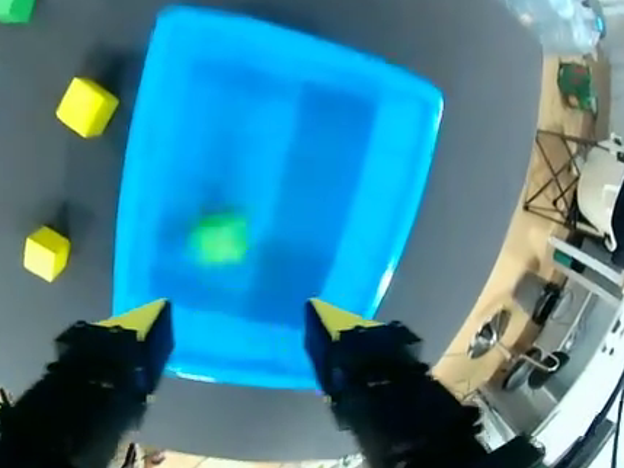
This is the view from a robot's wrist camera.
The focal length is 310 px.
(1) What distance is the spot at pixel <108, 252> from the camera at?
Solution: 0.216 meters.
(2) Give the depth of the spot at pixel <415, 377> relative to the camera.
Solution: 0.073 meters.
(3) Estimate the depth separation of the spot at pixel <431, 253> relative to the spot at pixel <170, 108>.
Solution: 0.116 meters.
